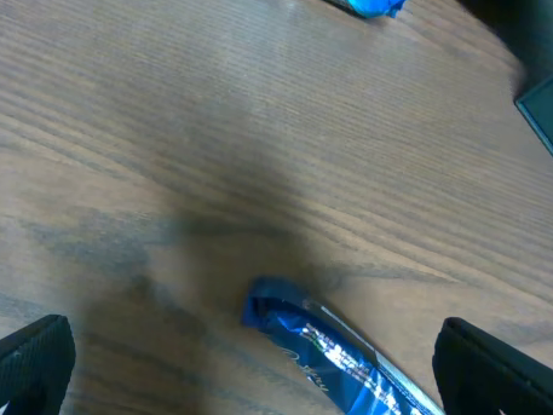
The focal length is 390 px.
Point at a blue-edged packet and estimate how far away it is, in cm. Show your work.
Pixel: (343, 365)
Opposite edges: (315, 385), (358, 336)
Span in pixels = sqrt((358 - 315)^2 + (385 - 336)^2) = 65 px
Actual span: about 3.2 cm
Depth = focal length * actual span / span in pixels = 390 * 3.2 / 65 = 19.2 cm
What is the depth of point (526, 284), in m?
0.240
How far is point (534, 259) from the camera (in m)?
0.249
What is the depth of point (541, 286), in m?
0.242
